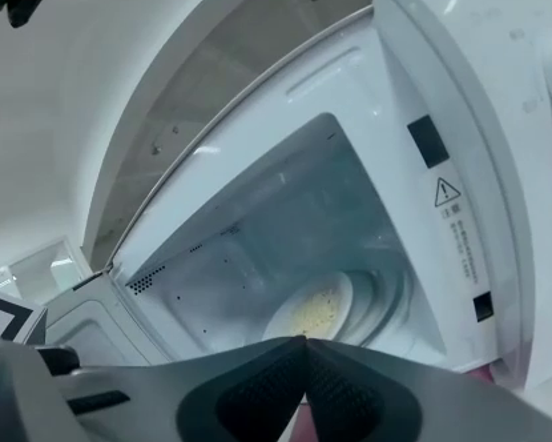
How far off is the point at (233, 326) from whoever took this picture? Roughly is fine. 32 cm
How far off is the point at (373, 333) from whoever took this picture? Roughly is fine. 16 cm
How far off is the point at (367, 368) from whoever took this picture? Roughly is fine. 6 cm
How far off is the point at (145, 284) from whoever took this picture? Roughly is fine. 24 cm
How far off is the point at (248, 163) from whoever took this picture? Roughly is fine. 10 cm
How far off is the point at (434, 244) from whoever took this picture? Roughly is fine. 8 cm
